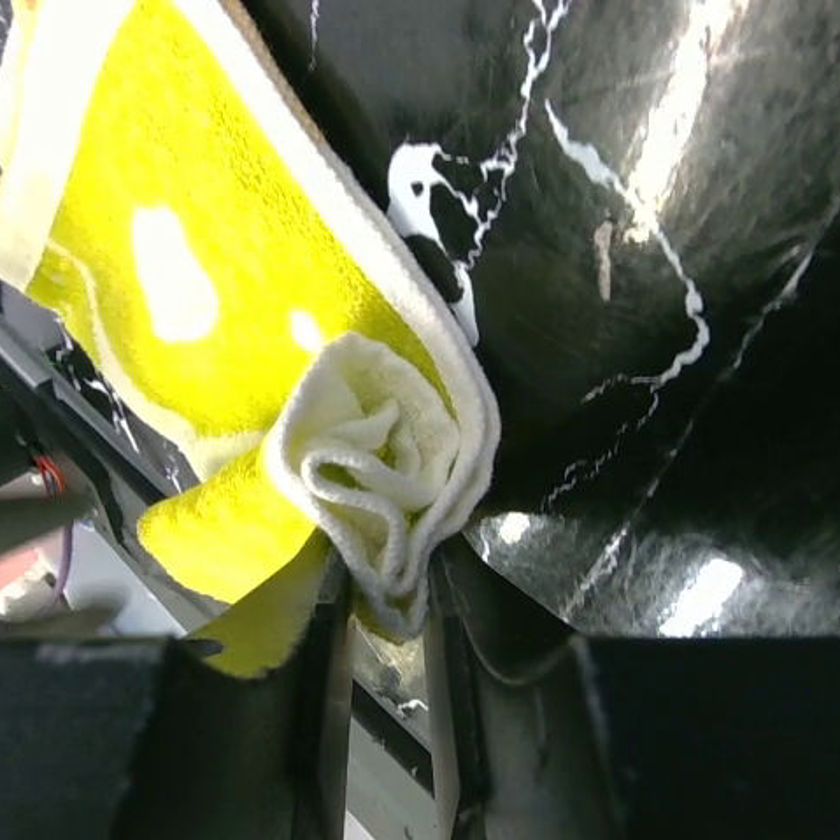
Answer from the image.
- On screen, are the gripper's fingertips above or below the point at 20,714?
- Above.
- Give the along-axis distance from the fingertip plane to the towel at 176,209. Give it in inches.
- About 2 inches.
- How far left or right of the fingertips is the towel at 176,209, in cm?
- 4 centimeters left.
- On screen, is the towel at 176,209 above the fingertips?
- Yes.
